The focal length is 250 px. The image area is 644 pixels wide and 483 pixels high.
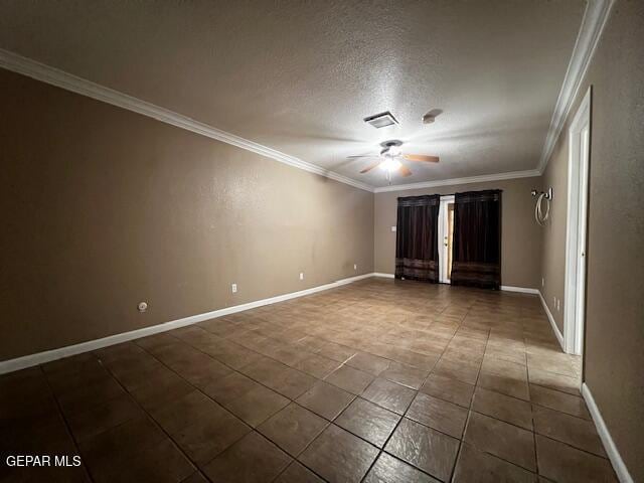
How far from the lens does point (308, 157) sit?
4531 millimetres

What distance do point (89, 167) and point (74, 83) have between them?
753 millimetres

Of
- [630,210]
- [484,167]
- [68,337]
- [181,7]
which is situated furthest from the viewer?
[484,167]

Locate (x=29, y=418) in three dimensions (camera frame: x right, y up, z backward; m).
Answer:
(-1.82, -1.10, -1.57)

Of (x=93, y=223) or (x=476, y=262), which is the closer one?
(x=93, y=223)

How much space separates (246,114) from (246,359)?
2663 millimetres

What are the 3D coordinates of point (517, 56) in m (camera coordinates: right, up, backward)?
(1.52, 1.43, -1.96)

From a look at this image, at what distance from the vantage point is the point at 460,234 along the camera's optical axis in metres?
5.83

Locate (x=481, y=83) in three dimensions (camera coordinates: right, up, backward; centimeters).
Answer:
(145, 144, -229)

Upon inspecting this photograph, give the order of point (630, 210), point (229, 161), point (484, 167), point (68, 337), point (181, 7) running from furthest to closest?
point (484, 167) > point (229, 161) > point (68, 337) > point (181, 7) > point (630, 210)

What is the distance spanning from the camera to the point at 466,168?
16.5 feet

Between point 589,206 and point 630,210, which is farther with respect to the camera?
point 589,206

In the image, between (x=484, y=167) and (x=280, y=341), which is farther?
(x=484, y=167)

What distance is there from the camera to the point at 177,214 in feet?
10.2

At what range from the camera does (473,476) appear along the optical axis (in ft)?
3.90

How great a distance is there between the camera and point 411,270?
21.6 ft

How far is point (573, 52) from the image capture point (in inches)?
74.1

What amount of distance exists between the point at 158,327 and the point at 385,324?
2755 mm

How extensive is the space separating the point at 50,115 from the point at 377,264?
6.64 meters

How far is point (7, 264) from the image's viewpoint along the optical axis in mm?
2061

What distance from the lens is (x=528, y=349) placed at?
2.57 m

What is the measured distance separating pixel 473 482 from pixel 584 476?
0.54 meters

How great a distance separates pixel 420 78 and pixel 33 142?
341cm
